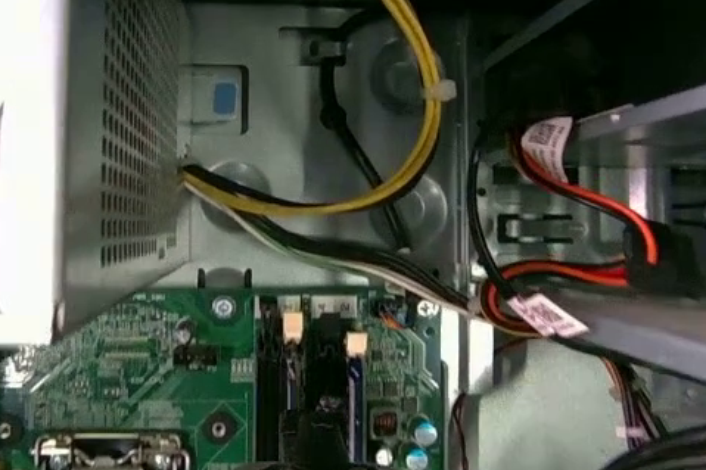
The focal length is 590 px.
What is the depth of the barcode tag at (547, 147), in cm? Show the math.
True size: about 1.2 cm
Opposite edges: (520, 144), (563, 149)
Size in the image = sqrt((563 - 520)^2 + (149 - 144)^2) = 43 px
Distance = focal length * true size / size in the image = 590 * 1.2 / 43 = 16.5 cm
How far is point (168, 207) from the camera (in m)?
0.163
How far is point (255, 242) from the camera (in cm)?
22.1
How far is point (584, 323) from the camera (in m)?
0.140
